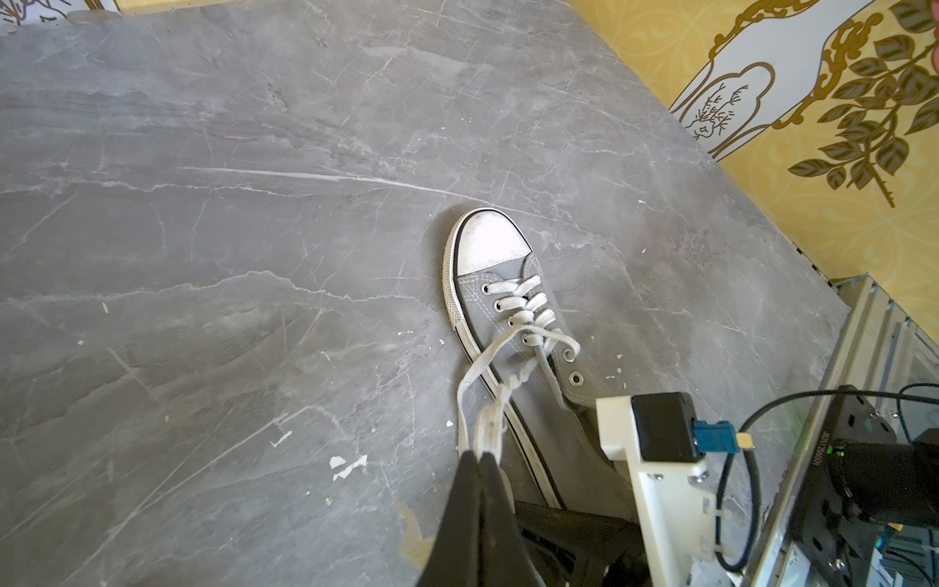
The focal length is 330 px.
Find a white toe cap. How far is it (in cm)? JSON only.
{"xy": [493, 243], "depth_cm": 27.3}
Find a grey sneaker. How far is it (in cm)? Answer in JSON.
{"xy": [506, 321], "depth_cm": 25.6}
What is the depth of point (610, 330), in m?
0.326
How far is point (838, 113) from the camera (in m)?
0.430
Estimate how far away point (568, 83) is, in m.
0.452
